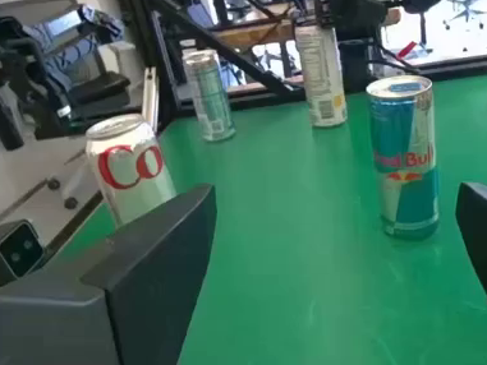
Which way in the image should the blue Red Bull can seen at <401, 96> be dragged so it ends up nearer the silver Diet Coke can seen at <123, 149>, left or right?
left

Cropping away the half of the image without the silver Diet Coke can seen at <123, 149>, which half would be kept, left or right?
left

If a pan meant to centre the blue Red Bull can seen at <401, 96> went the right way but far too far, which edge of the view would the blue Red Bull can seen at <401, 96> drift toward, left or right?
left

